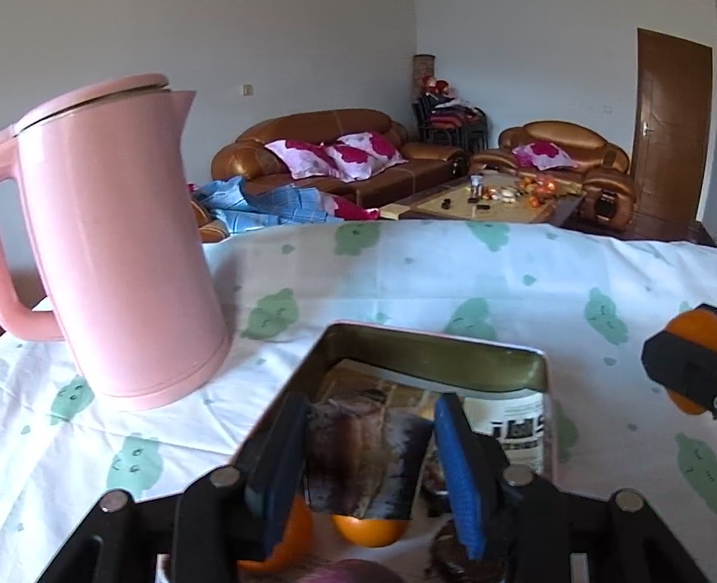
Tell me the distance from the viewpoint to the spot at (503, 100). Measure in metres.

3.701 metres.

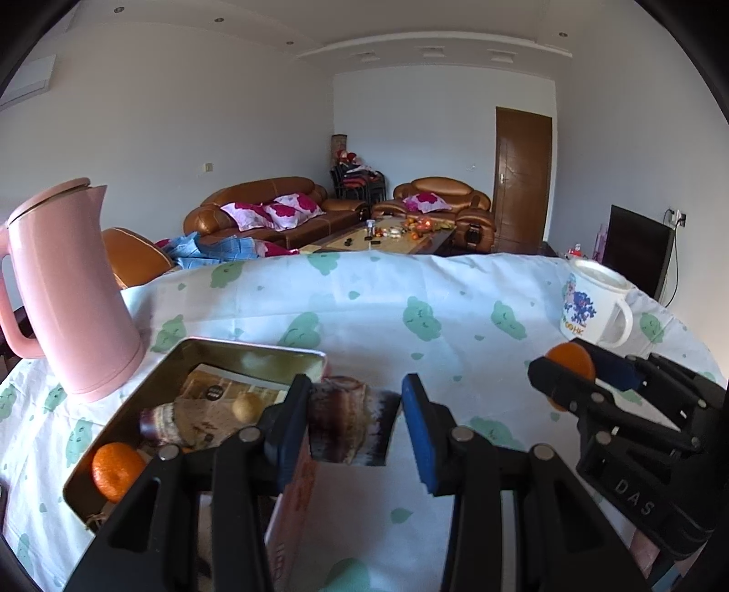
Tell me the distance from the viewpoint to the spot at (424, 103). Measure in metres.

3.266 metres.

